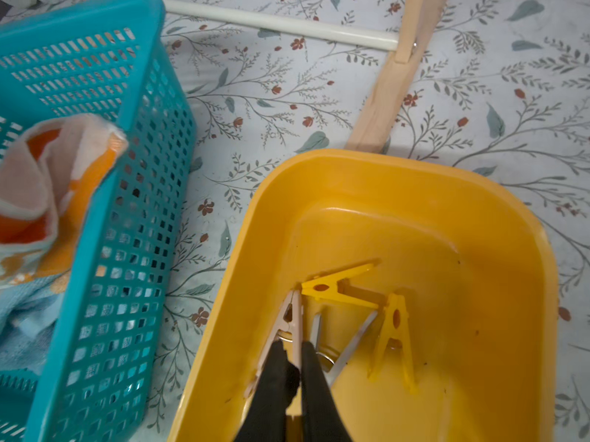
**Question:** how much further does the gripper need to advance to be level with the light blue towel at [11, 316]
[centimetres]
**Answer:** 6.4 cm

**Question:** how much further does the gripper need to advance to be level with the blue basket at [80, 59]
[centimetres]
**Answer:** 21.4 cm

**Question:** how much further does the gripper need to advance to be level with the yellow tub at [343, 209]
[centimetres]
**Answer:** 12.8 cm

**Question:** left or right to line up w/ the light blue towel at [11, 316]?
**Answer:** left

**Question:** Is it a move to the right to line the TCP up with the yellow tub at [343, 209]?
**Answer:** yep

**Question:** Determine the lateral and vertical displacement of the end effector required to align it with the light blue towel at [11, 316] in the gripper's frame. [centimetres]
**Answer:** left: 20.3 cm and down: 5.2 cm

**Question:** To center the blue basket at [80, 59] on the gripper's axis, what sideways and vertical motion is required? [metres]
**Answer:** left: 0.210 m and up: 0.108 m

